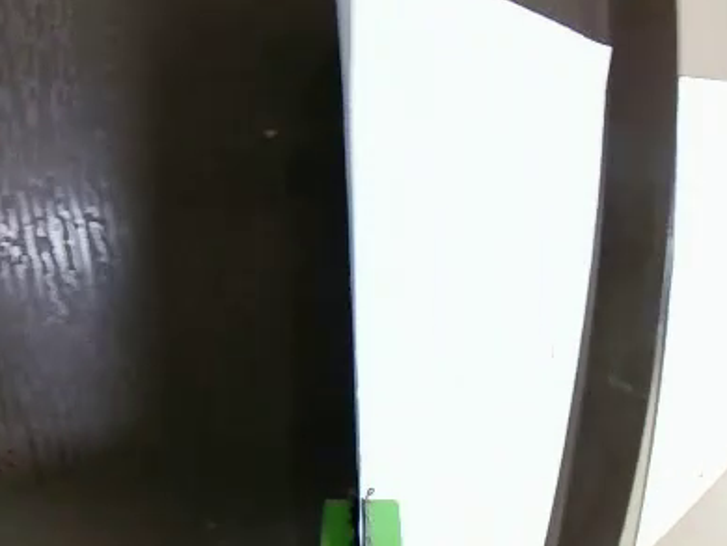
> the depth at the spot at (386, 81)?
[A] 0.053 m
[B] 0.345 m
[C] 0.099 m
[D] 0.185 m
D
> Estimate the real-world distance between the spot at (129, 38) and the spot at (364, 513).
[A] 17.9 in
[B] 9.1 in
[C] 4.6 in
C
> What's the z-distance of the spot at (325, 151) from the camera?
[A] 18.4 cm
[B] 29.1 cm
A
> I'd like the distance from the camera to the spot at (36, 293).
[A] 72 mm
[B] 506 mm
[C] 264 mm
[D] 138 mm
D
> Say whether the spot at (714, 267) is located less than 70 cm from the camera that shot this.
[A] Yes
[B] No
A
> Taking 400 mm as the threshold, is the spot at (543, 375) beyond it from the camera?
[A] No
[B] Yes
A
